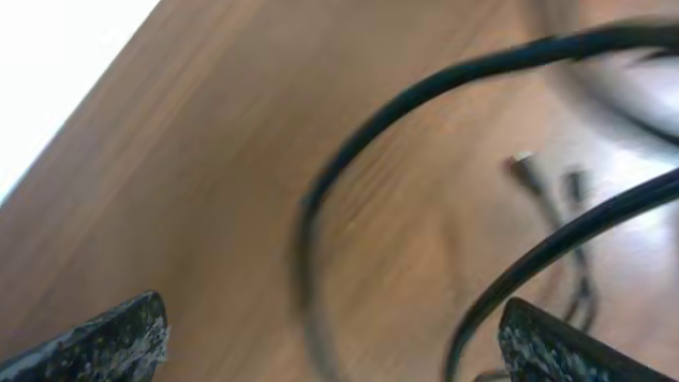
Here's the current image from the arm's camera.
Figure out whether the spot at pixel (473, 304) or the spot at pixel (71, 217) is nearer the camera.
(A) the spot at pixel (71, 217)
(B) the spot at pixel (473, 304)
(B)
Kindly provide the distance between the spot at pixel (102, 309) and the spot at pixel (581, 317).
(A) 177 millimeters
(B) 501 millimeters
(C) 298 millimeters
(B)
Quick one: how much further out is the spot at pixel (213, 279) than the spot at pixel (581, 317)?
(A) 258 millimeters
(B) 72 millimeters
(C) 488 millimeters
(D) 136 millimeters
(B)
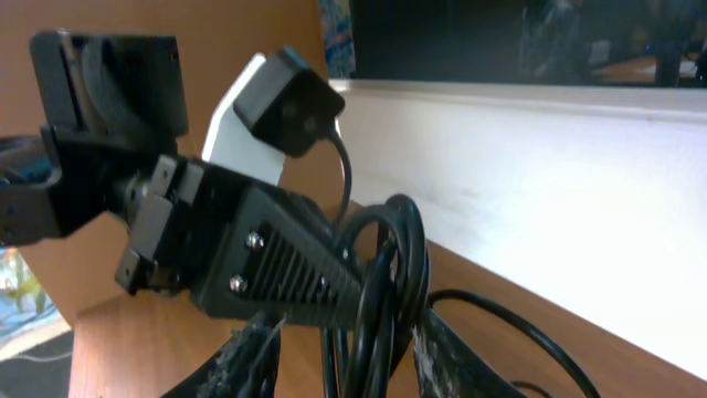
Figure out whether the spot at pixel (177, 236) or the spot at pixel (568, 223) is nearer the camera.
(A) the spot at pixel (568, 223)
(B) the spot at pixel (177, 236)
(B)
Kindly provide the distance between the spot at pixel (512, 108) and the spot at pixel (73, 325).
(A) 1675 millimeters
(B) 1060 millimeters
(B)
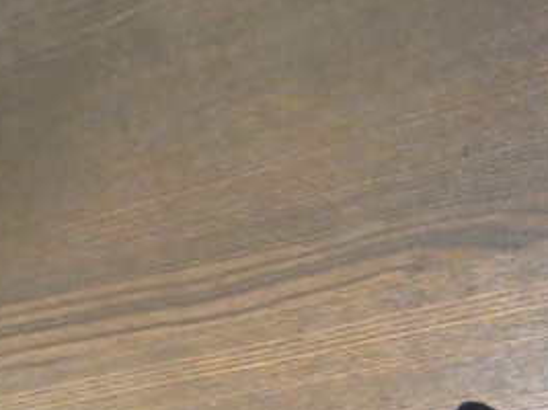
Kindly provide the distance between the spot at pixel (526, 292) and the spot at pixel (507, 148).
(A) 97 millimeters
(B) 66 millimeters
(C) 208 millimeters
(D) 142 millimeters
(B)
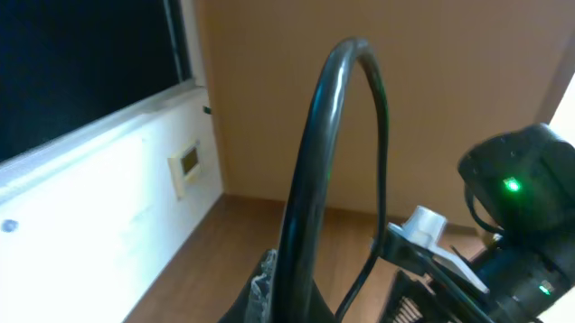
Kindly provide the distance between the spot at pixel (51, 214) and the spot at pixel (472, 228).
(A) 988 millimeters
(B) 1916 millimeters
(A)
